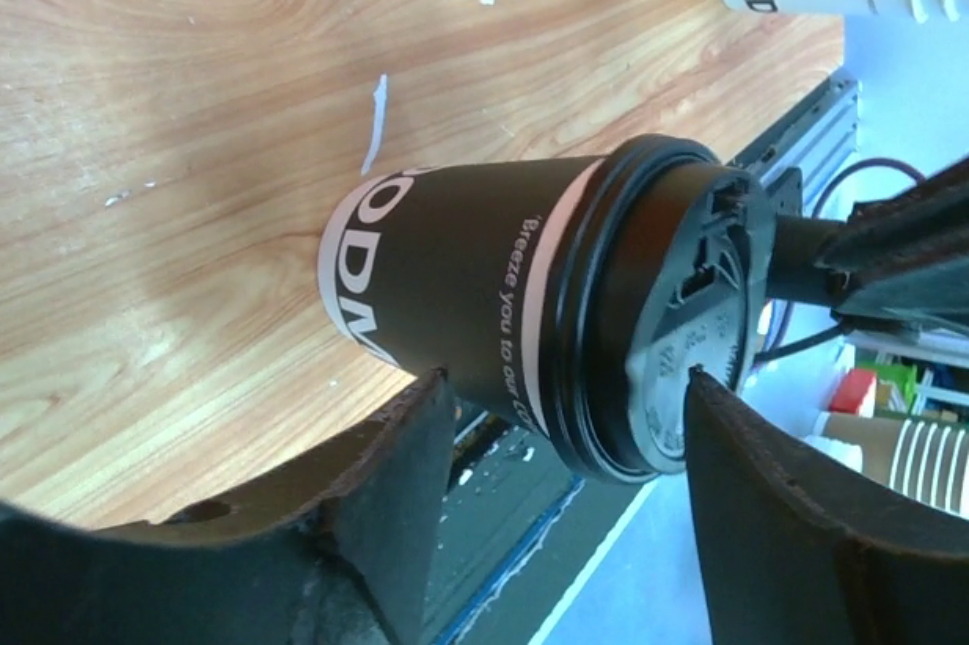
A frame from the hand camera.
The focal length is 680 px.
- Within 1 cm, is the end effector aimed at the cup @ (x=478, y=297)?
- Nope.
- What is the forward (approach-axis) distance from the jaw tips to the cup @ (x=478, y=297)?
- Approx. 18 mm.
